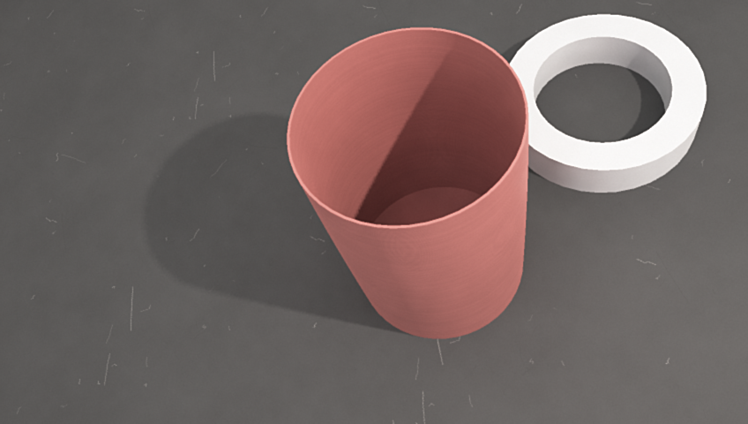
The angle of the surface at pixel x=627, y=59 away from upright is 0°.
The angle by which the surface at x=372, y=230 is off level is 90°.
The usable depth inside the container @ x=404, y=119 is 12.9 centimeters.
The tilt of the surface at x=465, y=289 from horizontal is 89°.
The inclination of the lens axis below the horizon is 59°.
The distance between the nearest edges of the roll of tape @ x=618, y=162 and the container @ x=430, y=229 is 3.1 centimeters.
